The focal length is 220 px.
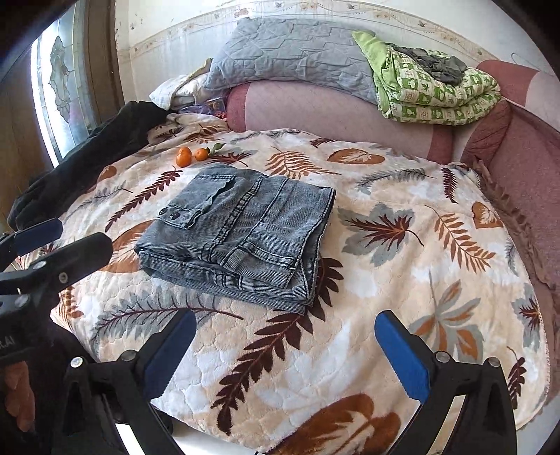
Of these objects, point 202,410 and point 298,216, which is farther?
point 298,216

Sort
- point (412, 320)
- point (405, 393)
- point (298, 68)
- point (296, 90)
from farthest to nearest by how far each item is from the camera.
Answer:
point (296, 90)
point (298, 68)
point (412, 320)
point (405, 393)

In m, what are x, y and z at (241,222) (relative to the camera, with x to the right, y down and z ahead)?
(-0.051, -0.029, 0.256)

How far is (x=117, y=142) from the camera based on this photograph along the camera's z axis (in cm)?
47.9

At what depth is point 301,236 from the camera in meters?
0.24

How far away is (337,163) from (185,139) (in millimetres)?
471

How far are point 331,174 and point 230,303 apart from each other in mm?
300

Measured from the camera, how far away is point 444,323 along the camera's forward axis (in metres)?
0.19

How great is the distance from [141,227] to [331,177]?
350 mm

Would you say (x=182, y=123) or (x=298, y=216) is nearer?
(x=298, y=216)

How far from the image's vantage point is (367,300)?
0.748ft

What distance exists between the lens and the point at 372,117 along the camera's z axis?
0.53 metres

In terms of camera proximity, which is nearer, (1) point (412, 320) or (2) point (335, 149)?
(1) point (412, 320)

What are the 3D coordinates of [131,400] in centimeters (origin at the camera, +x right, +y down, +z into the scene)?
(-4.6, 4.6, 3.9)

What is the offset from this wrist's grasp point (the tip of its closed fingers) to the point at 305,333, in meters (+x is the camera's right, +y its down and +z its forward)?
(0.021, 0.051, 0.075)

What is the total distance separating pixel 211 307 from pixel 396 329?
19.1 centimetres

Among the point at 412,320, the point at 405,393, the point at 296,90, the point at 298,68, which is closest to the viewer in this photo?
the point at 405,393

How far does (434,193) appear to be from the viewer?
15.14 inches

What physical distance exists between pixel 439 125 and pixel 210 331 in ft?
2.61

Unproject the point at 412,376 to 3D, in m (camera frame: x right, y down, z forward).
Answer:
(0.051, 0.052, 0.063)

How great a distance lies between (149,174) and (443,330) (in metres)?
0.64

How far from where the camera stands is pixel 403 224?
1.043ft

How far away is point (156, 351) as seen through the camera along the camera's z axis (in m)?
0.07

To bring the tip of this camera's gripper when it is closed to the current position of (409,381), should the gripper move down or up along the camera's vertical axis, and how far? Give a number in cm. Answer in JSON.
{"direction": "down", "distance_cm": 1.9}

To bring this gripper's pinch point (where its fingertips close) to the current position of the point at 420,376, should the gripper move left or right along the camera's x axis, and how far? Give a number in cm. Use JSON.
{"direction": "right", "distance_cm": 5.0}

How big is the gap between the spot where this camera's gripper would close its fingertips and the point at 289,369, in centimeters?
9.4

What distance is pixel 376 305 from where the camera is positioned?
222 mm
